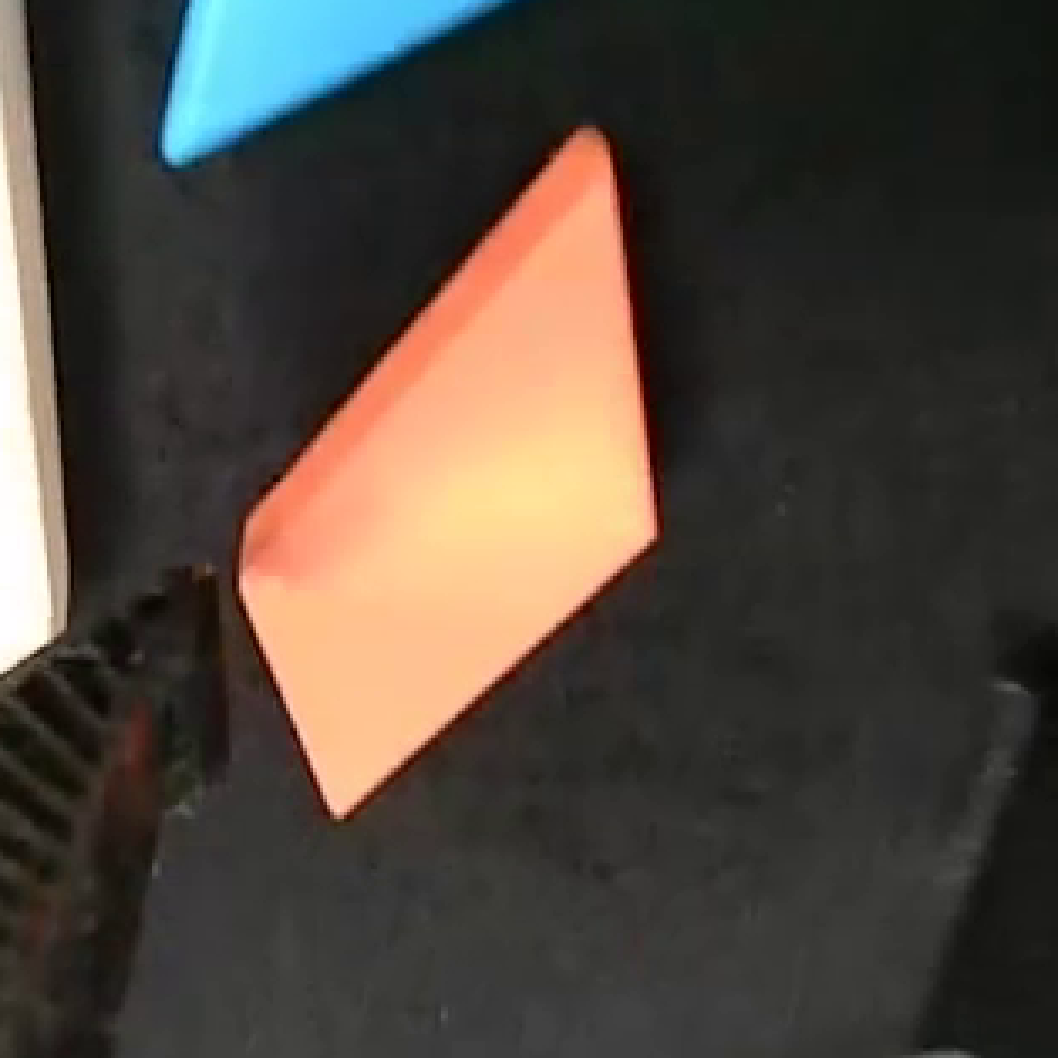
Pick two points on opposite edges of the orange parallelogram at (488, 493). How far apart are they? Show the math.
True size ≈ 2.6 cm
Opposite edges: (361, 385), (600, 588)
Size in the image = √((600 − 361)² + (588 − 385)²) = 314 px
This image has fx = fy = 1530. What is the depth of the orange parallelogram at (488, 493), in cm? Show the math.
Distance from the camera = focal length × true size ÷ size in the image = 1530 × 2.6 ÷ 314 = 12.7 cm
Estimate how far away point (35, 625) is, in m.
0.14
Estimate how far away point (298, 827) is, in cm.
16.6
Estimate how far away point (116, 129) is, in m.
0.11
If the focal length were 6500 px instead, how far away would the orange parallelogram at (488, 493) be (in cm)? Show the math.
Distance from the camera = focal length × true size ÷ size in the image = 6500 × 2.6 ÷ 314 = 53.8 cm
